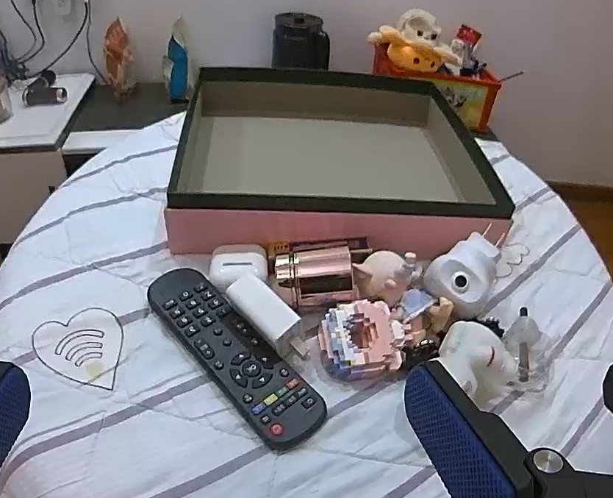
<question>Seen from the camera, which is farther off, the point at column 313, row 233 or the boxy white plastic charger plug near column 263, row 312?</question>
<answer>The point at column 313, row 233</answer>
<question>Checking: how far is the smooth rounded white earbud case near column 239, row 260 from my camera right now?</question>
<answer>32.7 cm</answer>
<question>Does the shiny rose-gold metallic cylinder near column 313, row 275 lie beyond 20 cm of the camera? (Y/N)</question>
<answer>Y</answer>
<question>What's the distance to the point at column 257, row 406 from the camera position?</question>
<answer>25.6 cm</answer>
<question>What's the distance from my viewpoint to the point at column 556, row 426?</question>
<answer>27.1 cm</answer>
<question>What distance is the point at column 556, row 203 from the camera at?</question>
<answer>46.0 cm</answer>
<question>camera distance: the point at column 510, row 410 less than the point at column 500, row 118? (Y/N)</question>
<answer>Y</answer>
<question>Please report the distance between the lens and the point at column 87, row 235.</question>
<answer>34.5 cm</answer>
